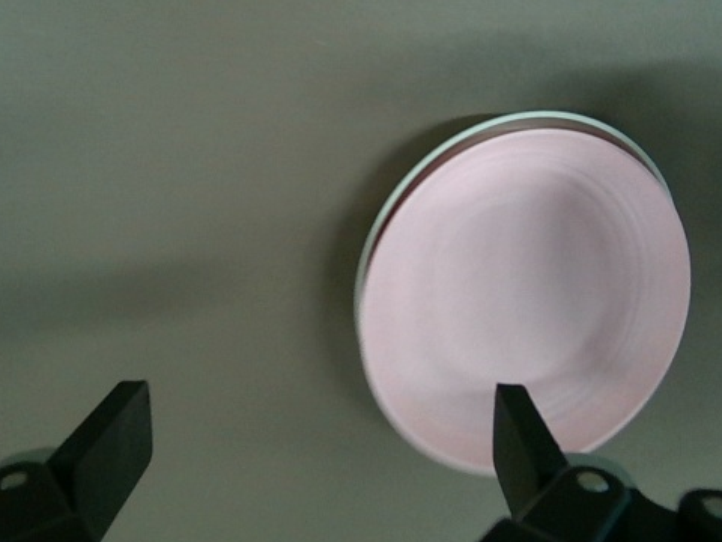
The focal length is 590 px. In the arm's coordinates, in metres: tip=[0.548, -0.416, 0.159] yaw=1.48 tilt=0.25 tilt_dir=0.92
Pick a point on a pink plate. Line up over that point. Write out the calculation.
Pink plate: at (528, 262)
Going straight down, the gripper lands at: (277, 250)
Offset right in the image ≈ 0.138 m
Offset up in the image ≈ -0.012 m
Image right, in the arm's axes = (cos(yaw), sin(yaw)) = (cos(1.48), sin(1.48)) = (0.091, 0.996)
Image up, in the arm's axes = (-sin(yaw), cos(yaw)) = (-0.996, 0.091)
Move = offset right × image right + offset up × image up = 0.138 × (0.091, 0.996) + (-0.012) × (-0.996, 0.091) = (0.025, 0.136) m
Target = tip + move = (0.548, -0.416) + (0.025, 0.136) = (0.573, -0.280) m
Distance to move = √(0.025² + 0.136²) = 0.138 m
Lined up to begin with (within 0.02 m)? 0.138 ≥ 0.02, so no
